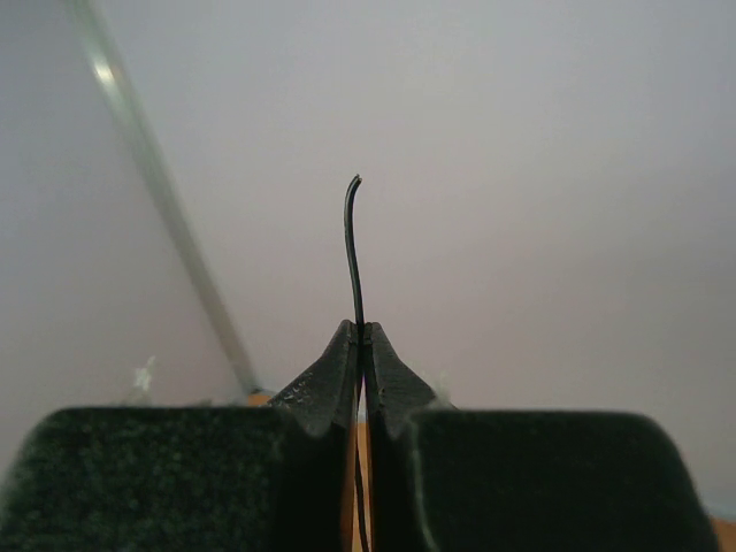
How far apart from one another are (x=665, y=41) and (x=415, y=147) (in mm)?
291

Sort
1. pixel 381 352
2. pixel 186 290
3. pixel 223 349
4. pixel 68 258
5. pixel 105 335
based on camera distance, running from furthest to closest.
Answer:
1. pixel 223 349
2. pixel 186 290
3. pixel 105 335
4. pixel 68 258
5. pixel 381 352

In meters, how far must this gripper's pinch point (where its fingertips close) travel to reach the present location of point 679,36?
0.474

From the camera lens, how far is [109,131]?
2.865ft

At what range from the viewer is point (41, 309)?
788mm

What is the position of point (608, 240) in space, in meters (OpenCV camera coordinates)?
(0.295, -0.039, 0.537)

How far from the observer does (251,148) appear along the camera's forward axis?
0.769 meters

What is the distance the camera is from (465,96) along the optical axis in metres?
0.545

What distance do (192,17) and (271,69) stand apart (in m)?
0.167

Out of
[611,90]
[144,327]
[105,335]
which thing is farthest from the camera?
[144,327]

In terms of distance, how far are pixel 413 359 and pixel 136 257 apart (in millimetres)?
606

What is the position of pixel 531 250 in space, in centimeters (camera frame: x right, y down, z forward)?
(22.2, -3.1, 59.4)

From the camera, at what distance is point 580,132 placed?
498mm

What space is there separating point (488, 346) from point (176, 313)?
68.7 cm

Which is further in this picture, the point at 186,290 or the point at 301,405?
the point at 186,290

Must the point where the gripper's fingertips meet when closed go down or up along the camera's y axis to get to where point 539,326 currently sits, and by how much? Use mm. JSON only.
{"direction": "down", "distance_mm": 57}

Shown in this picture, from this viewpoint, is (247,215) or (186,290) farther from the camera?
(186,290)

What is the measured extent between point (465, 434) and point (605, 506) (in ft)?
0.033

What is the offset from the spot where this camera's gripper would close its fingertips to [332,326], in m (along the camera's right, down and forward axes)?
(-0.056, 0.085, 0.734)

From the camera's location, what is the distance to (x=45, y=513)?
29 mm

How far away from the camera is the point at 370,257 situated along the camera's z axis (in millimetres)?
747

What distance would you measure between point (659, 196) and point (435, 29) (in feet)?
1.043

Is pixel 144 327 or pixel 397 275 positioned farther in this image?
pixel 144 327

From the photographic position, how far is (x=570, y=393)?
67.2 centimetres

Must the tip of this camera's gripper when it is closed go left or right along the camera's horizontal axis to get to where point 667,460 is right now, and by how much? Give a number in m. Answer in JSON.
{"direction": "right", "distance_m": 0.028}

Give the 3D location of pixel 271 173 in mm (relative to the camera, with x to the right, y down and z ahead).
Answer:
(-160, -172, 771)

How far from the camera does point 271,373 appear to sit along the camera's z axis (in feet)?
3.584
